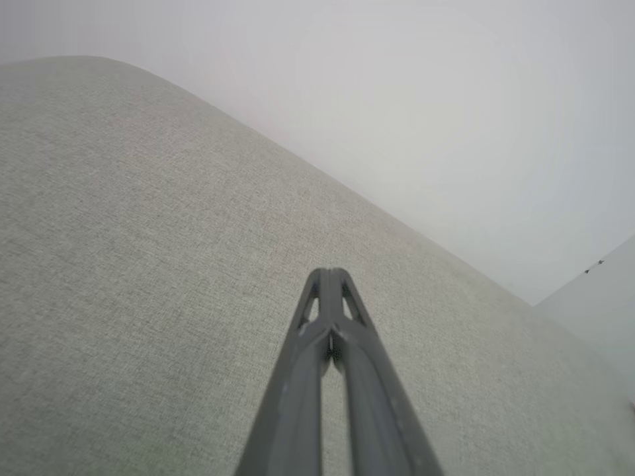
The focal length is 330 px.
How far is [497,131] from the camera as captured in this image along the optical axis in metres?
0.59

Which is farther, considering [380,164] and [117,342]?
[380,164]

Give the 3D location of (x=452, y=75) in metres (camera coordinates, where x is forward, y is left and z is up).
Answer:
(0.545, -0.235, 0.285)

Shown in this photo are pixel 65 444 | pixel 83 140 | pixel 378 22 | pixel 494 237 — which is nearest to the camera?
pixel 65 444

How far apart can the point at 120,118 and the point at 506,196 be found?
2.293 ft

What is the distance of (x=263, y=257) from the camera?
0.900 ft

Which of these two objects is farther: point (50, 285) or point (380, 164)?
point (380, 164)

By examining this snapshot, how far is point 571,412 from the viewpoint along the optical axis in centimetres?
34.9

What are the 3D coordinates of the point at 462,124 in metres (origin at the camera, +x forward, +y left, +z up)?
(0.594, -0.275, 0.215)

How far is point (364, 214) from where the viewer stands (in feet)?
1.43

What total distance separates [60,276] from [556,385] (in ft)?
1.63

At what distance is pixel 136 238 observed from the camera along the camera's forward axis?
22.9 centimetres

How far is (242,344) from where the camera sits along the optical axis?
0.21 meters

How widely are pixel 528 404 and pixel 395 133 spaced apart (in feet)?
1.58

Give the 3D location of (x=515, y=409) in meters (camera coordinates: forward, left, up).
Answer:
(0.302, -0.189, -0.164)

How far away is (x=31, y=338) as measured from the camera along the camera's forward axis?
0.532 ft

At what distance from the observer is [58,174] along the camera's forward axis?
0.24 meters

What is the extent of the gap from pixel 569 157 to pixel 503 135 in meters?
0.15

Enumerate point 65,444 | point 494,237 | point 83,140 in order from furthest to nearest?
point 494,237 → point 83,140 → point 65,444

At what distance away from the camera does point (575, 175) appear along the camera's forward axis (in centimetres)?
63.2

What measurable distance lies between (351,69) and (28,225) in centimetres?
51.8

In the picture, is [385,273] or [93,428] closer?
[93,428]

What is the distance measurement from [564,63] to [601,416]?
0.54 m
